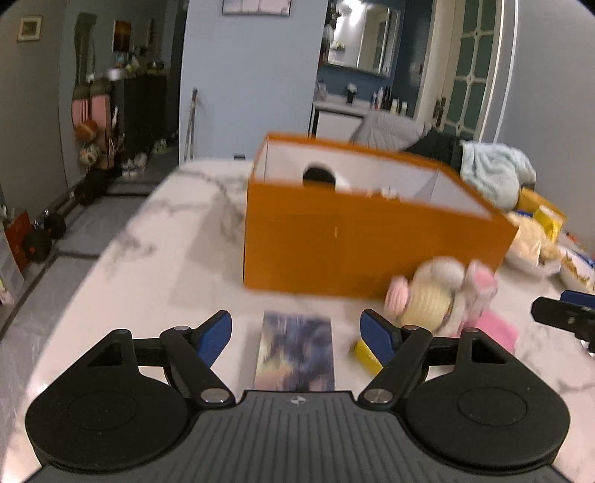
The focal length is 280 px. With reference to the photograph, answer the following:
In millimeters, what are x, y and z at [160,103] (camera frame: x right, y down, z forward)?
(-1498, -1607, 2474)

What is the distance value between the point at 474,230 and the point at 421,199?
199 mm

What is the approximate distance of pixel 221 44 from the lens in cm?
122.6

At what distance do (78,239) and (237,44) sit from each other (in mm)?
1467

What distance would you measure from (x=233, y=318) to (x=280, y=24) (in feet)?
5.396

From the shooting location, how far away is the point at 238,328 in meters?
0.213

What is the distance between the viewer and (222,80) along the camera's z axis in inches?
53.49

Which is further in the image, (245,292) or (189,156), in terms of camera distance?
(189,156)

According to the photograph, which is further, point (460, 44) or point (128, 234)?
point (460, 44)

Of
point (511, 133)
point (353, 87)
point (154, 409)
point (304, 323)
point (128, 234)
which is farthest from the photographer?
point (353, 87)

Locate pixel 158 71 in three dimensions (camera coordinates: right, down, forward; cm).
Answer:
(-150.0, -192.4, 227.9)

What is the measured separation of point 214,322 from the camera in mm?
112

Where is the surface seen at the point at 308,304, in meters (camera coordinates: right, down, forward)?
(0.010, 0.048, 0.245)

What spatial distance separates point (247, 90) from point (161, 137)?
5.820 feet

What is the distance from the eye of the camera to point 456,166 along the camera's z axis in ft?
2.216

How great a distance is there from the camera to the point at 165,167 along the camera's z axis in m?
2.277

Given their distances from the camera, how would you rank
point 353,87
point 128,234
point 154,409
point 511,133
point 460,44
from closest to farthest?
1. point 154,409
2. point 128,234
3. point 511,133
4. point 460,44
5. point 353,87

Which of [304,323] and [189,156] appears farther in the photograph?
[189,156]

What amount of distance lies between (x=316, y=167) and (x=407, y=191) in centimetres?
17.4

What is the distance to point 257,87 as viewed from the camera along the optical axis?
1.410 m

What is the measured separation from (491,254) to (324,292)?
17.2 centimetres

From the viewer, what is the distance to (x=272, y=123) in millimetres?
1553

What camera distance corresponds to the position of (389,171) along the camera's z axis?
1.229 feet
